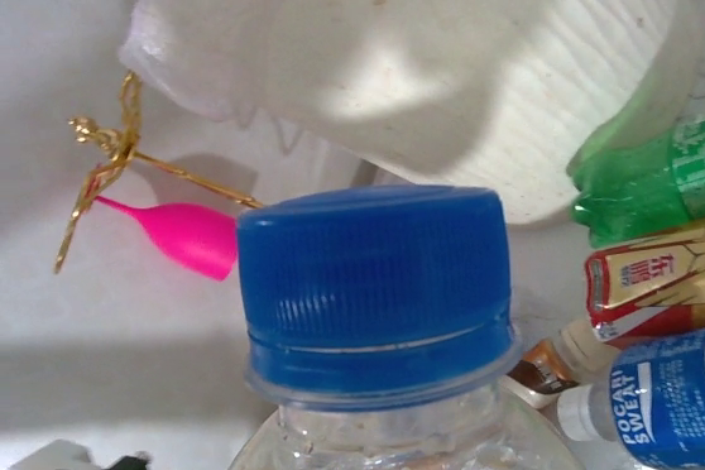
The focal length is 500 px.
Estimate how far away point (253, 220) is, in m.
0.066
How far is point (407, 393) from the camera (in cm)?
6.6
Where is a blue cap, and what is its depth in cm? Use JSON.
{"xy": [377, 287], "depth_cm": 6.3}
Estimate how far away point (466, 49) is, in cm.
25.6
